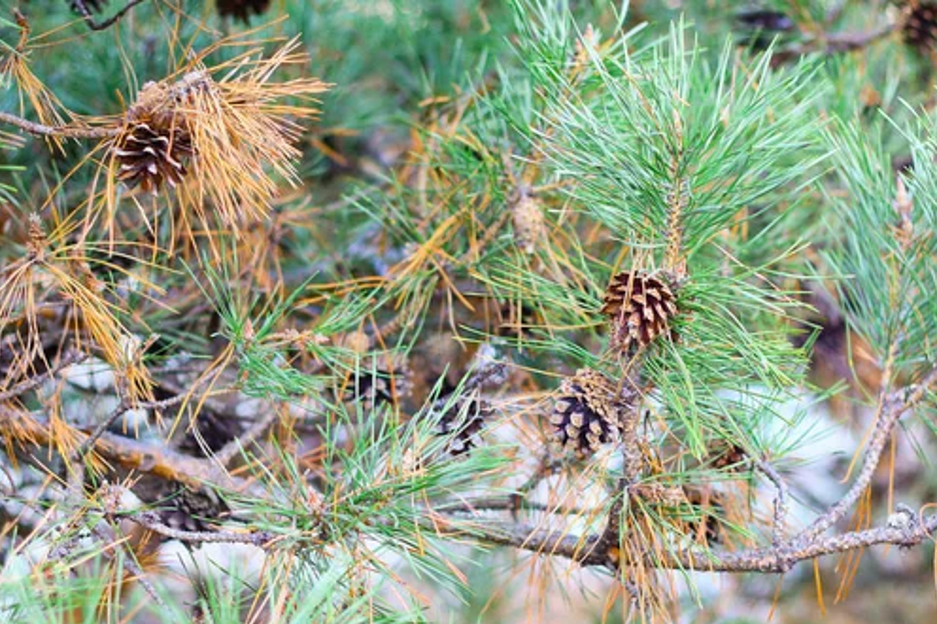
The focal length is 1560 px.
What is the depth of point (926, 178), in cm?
82.5
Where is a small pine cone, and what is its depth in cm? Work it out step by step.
Location: (586, 413)
Endpoints: (579, 452), (594, 371)
Apparent size = sqrt((594 - 579)^2 + (452 - 371)^2) = 82 px
True size: about 4.0 cm
Distance from the camera = focal length * true size / apparent size = 1560 * 4.0 / 82 = 76.1 cm
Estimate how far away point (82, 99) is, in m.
1.03
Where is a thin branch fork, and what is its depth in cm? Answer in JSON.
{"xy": [919, 390], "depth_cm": 82.9}
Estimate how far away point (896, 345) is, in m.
0.86
